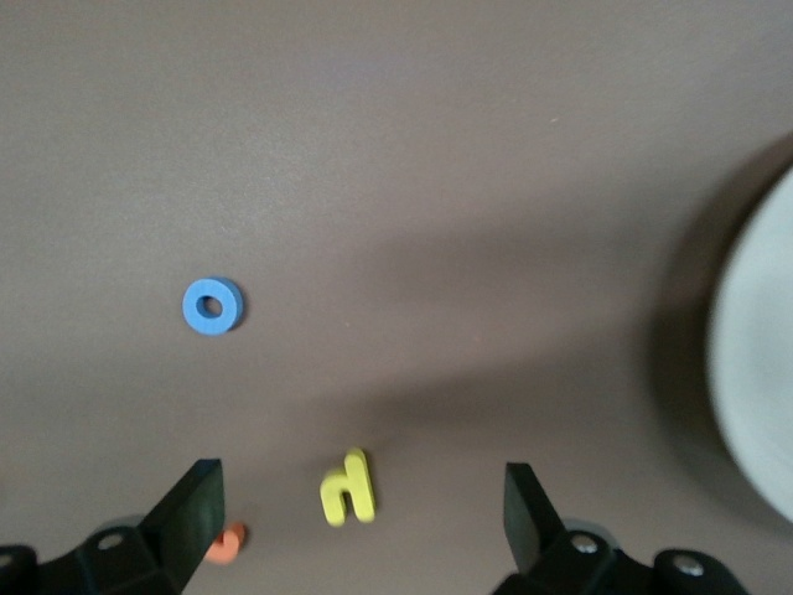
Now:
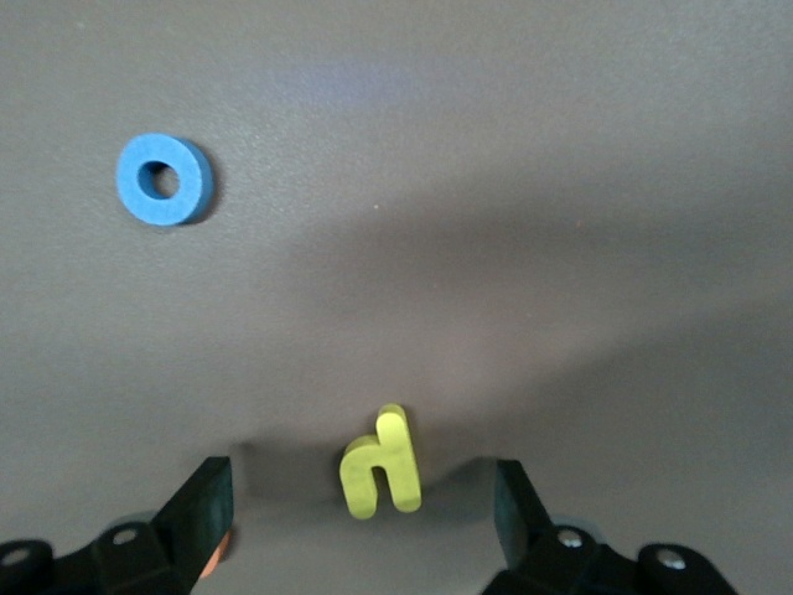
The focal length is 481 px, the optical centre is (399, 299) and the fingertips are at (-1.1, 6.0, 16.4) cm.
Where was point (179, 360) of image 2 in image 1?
[215, 418]
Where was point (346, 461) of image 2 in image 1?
[324, 487]
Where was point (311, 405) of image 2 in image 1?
[301, 447]
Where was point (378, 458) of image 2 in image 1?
[345, 485]
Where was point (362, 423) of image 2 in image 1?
[336, 460]
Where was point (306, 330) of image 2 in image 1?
[300, 397]
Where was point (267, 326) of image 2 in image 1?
[274, 396]
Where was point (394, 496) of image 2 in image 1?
[356, 512]
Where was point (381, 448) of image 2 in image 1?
[347, 477]
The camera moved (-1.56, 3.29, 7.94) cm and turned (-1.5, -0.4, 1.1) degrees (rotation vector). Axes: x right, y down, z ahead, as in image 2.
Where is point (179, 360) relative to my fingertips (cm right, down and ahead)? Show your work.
Match in image 1: (215, 418)
Lens distortion: small
With the camera's turn undone = (215, 418) rotated by (1.5, 0.4, -1.1) degrees = (222, 408)
Parallax in y = 408 - 360 = 48 px
Pixels from centre = 408 - 299 = 109 px
Depth = (focal length * move down - pixels from centre * move ahead) / parallax = (481 * 3.29 - 109 * 7.94) / 48 = (1582.49 - 865.46) / 48 = 717.03 / 48 = 14.9 cm
Right of the camera = (x - centre x) * depth / focal length = (179 - 399) * 14.9 / 481 = -6.8 cm
Down from the camera = (y - centre y) * depth / focal length = (360 - 299) * 14.9 / 481 = 1.9 cm
From the fingertips = (right, down, depth) - fingertips = (-6.8, 1.9, 14.9) - (-1.1, 6.0, 16.4) = (-5.7, -4.1, -1.5) cm
Would the fingertips close on that exact spot? no
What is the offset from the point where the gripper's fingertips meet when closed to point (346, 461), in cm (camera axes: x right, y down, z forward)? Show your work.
Match in image 1: (324, 487)
Lens distortion: small
With the camera's turn undone = (324, 487) rotated by (1.5, 0.4, -1.1) degrees = (332, 474)
Parallax in x = 332 - 346 = -14 px
Pixels from centre = 332 - 399 = -67 px
Depth = (focal length * move right - pixels from centre * move ahead) / parallax = (481 * (-1.56) - (-67) * 7.94) / (-14) = (-750.36 - (-531.98)) / (-14) = -218.38 / (-14) = 15.6 cm
Right of the camera = (x - centre x) * depth / focal length = (346 - 399) * 15.6 / 481 = -1.7 cm
Down from the camera = (y - centre y) * depth / focal length = (461 - 299) * 15.6 / 481 = 5.3 cm
From the fingertips = (right, down, depth) - fingertips = (-1.7, 5.3, 15.6) - (-1.1, 6.0, 16.4) = (-0.6, -0.7, -0.8) cm
Would the fingertips close on that exact spot? yes
